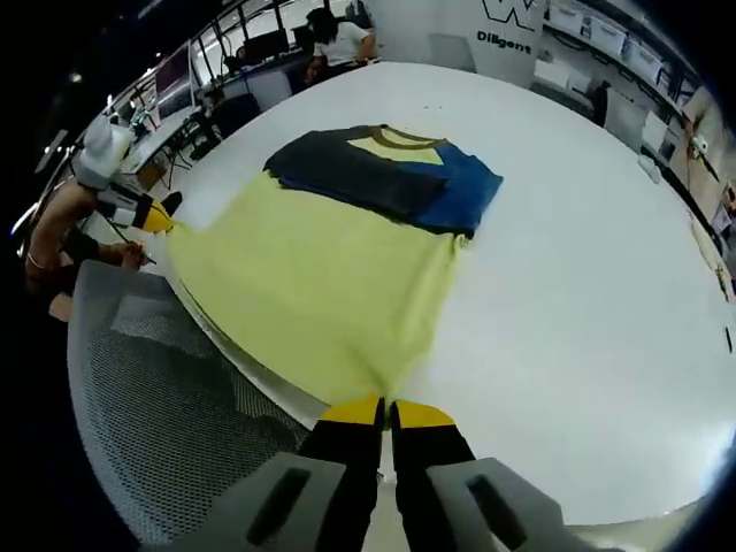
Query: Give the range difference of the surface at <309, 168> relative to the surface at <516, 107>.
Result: Around -13.4 centimeters
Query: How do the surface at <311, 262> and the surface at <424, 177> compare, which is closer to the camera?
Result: The surface at <311, 262>
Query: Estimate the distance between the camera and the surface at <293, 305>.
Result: Around 22.8 centimeters
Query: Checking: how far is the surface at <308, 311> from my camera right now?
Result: Around 22.7 centimeters
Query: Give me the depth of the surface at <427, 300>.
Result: Around 22.5 centimeters
